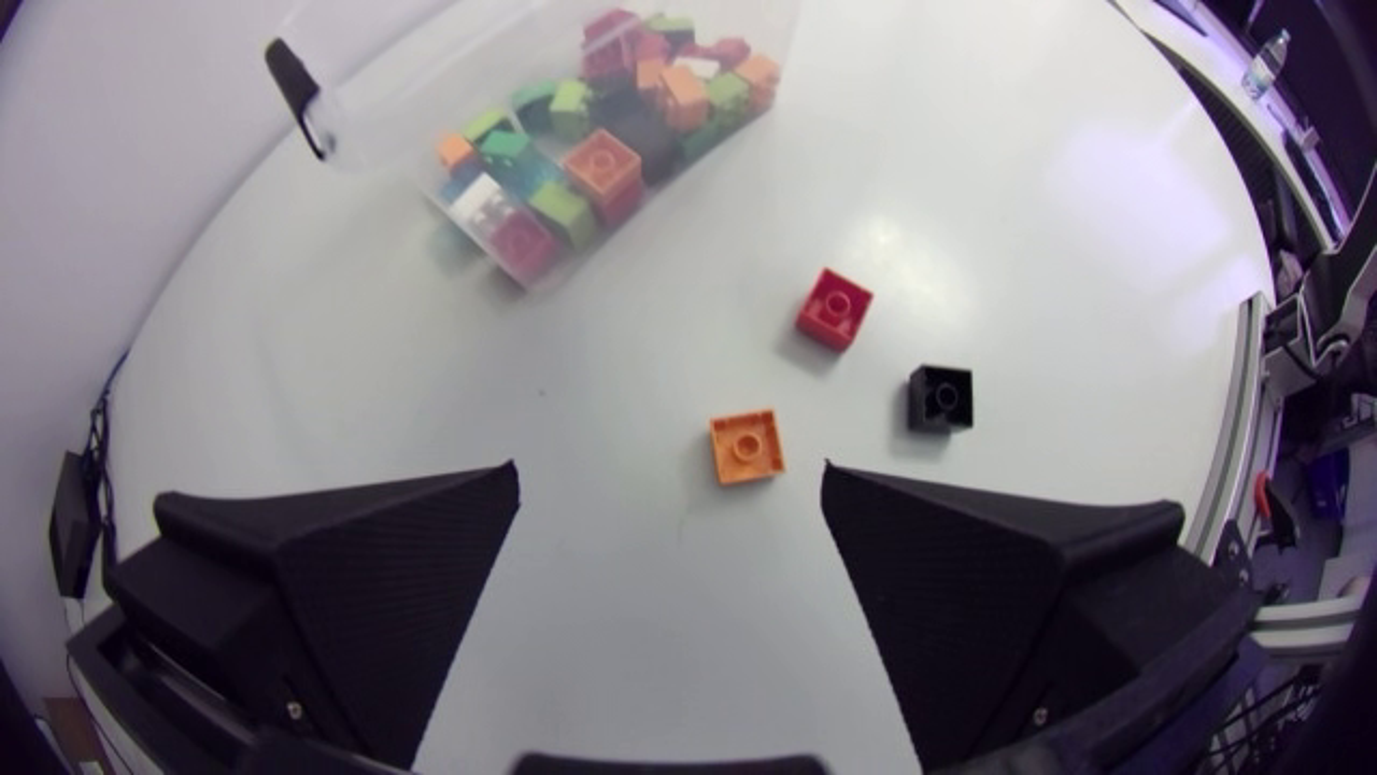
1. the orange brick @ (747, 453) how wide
~3.1 cm.
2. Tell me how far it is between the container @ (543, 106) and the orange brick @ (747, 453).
~17.9 cm.
